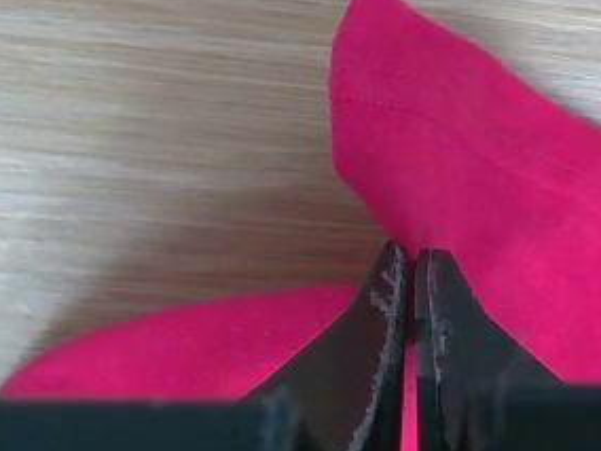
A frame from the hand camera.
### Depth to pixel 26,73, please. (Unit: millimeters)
206

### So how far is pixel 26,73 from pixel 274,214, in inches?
2.7

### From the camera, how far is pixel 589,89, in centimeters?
20.5

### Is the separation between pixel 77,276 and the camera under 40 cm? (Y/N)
Y

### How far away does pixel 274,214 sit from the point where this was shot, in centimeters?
21.7

